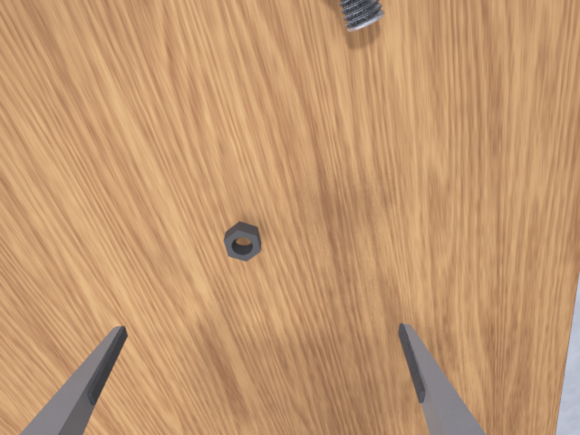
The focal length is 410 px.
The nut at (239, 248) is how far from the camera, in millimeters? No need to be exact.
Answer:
about 243 millimetres
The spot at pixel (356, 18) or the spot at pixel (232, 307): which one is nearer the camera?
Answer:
the spot at pixel (356, 18)
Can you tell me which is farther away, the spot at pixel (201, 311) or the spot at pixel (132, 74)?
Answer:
the spot at pixel (201, 311)
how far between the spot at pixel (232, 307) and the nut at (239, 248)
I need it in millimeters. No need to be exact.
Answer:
about 51 millimetres
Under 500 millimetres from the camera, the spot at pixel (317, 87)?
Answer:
yep
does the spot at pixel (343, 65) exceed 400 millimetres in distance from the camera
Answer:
nope
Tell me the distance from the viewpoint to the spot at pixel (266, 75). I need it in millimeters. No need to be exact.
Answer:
about 198 millimetres
